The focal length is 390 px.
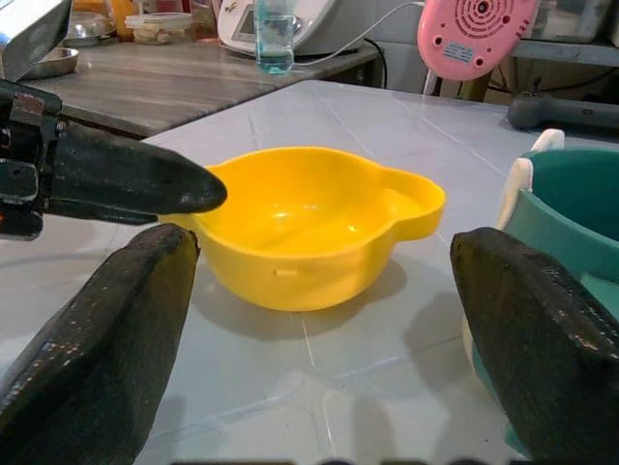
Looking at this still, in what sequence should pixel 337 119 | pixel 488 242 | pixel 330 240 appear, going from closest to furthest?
pixel 488 242 < pixel 330 240 < pixel 337 119

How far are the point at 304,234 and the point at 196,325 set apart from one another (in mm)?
88

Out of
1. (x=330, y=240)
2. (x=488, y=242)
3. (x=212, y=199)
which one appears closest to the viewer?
(x=488, y=242)

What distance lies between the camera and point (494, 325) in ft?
0.268

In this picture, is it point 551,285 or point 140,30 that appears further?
point 140,30

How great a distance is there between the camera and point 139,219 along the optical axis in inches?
6.83

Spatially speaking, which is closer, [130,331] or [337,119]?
[130,331]

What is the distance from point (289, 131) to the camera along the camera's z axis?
17.65 inches

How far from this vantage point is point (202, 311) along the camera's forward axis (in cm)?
20.2

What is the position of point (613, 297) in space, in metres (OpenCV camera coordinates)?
(0.072, 0.017, 0.092)

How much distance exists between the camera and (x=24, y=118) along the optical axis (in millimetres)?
130

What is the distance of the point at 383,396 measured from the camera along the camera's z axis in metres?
0.163

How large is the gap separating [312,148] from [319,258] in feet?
0.354

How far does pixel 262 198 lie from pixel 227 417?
0.435ft

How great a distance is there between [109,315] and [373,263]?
0.129 metres

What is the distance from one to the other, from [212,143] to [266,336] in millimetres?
273

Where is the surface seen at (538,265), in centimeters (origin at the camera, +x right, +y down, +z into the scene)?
(4.2, 0.7, 7.2)

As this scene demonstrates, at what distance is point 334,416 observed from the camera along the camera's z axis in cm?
15.6

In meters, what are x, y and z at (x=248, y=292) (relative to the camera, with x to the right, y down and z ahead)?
(-0.027, 0.029, 0.171)

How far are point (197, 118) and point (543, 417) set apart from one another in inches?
19.43

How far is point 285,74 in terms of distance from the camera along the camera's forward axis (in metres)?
0.693

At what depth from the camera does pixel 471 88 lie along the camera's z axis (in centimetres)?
62.9
